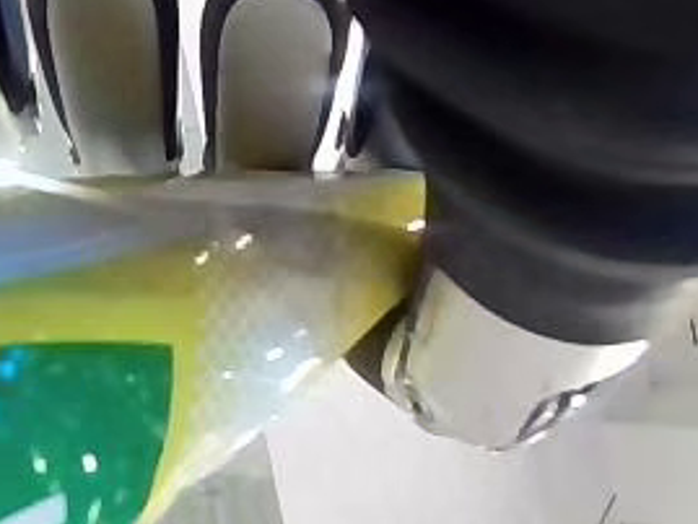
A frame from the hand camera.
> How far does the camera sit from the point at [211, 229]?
approx. 90mm
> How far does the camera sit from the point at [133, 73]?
approx. 105mm
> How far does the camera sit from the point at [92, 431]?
approx. 74mm
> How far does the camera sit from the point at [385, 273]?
approx. 110mm
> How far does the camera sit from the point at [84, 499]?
approx. 75mm
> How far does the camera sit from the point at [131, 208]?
approx. 87mm
